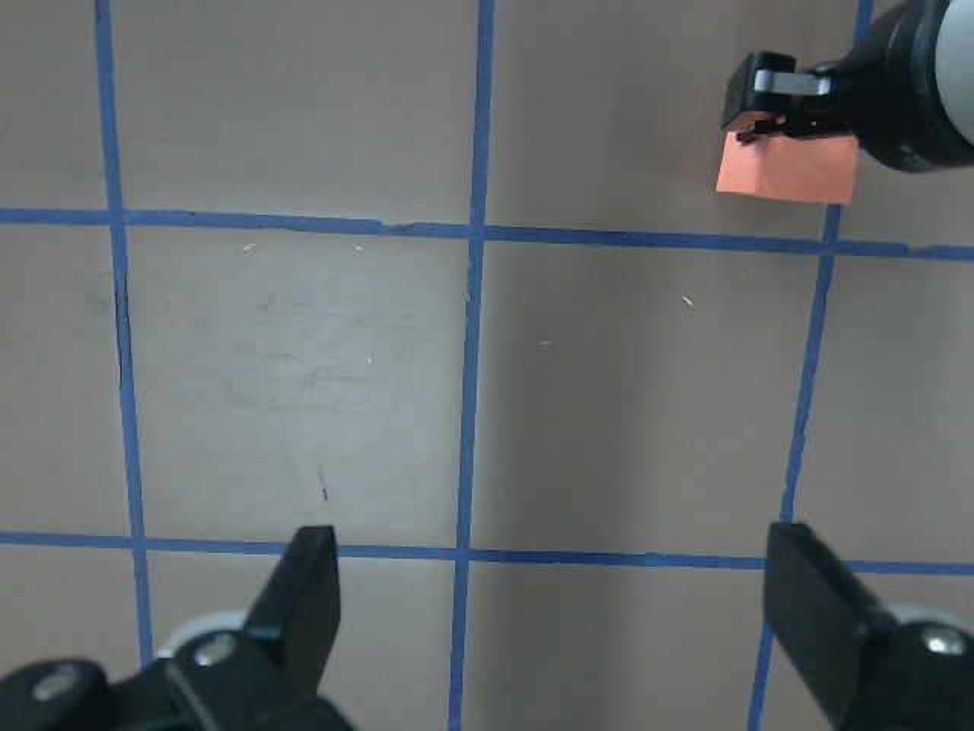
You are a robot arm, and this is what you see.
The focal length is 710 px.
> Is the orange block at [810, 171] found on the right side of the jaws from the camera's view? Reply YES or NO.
YES
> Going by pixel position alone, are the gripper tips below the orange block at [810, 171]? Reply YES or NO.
YES
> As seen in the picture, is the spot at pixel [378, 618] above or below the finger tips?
below
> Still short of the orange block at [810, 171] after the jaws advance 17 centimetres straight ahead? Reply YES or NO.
YES
